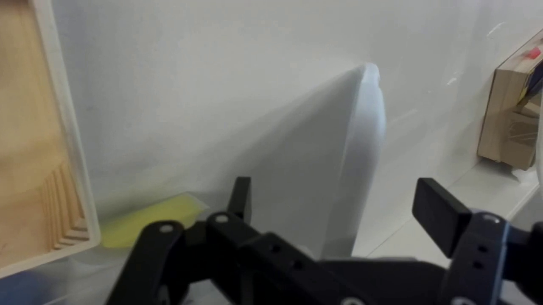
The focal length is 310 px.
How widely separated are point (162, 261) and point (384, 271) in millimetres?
65

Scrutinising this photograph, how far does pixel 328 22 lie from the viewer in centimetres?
25.2

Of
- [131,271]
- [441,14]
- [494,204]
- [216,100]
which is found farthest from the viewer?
[494,204]

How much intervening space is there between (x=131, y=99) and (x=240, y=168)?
4.07 inches

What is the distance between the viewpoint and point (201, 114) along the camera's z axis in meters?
0.217

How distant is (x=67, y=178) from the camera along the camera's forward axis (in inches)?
6.35

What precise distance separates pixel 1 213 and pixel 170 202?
3.55 inches

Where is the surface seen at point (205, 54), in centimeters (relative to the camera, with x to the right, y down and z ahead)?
(-4.4, -6.5, 20.2)

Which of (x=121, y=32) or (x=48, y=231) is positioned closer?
(x=48, y=231)

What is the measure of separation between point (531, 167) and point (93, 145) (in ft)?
2.291

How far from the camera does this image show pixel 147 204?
22.0 cm

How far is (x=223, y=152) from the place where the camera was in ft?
0.793

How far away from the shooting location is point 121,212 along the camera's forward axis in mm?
210

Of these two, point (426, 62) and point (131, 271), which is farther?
point (426, 62)

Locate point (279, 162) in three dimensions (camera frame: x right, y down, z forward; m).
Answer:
(0.006, 0.008, 0.284)

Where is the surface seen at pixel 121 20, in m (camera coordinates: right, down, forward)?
(-0.082, -0.071, 0.167)

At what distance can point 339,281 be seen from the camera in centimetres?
7.6

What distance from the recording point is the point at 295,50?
24.4 cm

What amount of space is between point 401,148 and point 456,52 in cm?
13.8

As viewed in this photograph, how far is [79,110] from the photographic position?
172mm

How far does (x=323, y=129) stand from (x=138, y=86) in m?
0.175

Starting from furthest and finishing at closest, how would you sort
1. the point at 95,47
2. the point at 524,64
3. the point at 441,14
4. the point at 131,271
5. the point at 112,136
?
the point at 524,64
the point at 441,14
the point at 112,136
the point at 95,47
the point at 131,271

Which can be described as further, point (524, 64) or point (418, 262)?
point (524, 64)
